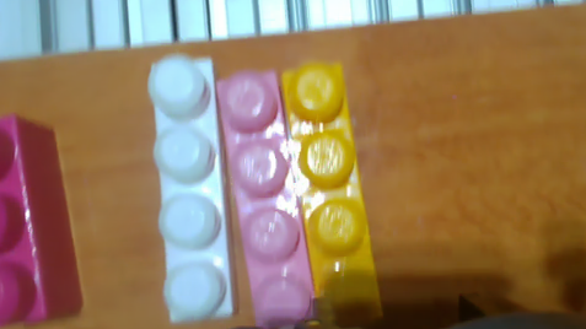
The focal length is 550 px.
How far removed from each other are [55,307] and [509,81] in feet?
0.84

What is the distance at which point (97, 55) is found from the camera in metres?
0.31

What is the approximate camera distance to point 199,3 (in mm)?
312

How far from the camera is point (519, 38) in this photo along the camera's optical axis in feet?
0.99

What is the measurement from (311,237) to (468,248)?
0.294ft

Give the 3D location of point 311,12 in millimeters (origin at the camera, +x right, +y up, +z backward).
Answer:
(10, 83, -309)

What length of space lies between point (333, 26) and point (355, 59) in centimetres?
2.3

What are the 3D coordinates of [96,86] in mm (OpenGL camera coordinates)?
(-107, 42, -306)

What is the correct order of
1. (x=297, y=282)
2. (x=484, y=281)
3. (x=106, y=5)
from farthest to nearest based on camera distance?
(x=106, y=5) → (x=484, y=281) → (x=297, y=282)

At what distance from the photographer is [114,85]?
0.31 m

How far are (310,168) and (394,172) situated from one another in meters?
0.06

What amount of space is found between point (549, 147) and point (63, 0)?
27.6 cm

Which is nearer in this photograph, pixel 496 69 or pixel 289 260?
pixel 289 260

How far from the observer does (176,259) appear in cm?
27.1

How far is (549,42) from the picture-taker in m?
0.30

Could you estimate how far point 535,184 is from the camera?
293 mm

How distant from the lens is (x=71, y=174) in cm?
30.1

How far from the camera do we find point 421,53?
11.90 inches

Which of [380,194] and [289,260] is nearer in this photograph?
[289,260]

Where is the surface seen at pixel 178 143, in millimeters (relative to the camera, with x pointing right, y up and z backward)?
(-54, 10, -264)

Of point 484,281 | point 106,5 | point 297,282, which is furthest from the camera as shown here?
point 106,5

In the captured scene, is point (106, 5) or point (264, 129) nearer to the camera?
point (264, 129)

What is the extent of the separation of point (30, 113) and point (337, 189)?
17.2 centimetres
